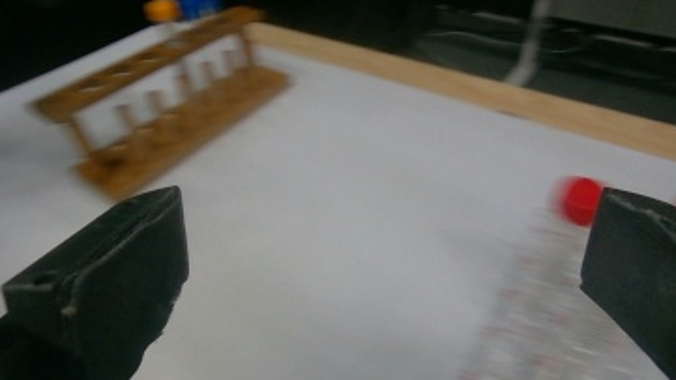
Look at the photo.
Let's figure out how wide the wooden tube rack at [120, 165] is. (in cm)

10.2 cm

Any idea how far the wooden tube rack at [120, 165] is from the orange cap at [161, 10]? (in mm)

145 mm

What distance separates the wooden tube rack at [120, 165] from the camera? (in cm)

37.1 cm

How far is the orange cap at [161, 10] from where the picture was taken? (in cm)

36.0 cm

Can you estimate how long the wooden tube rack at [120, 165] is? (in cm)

19.3 cm

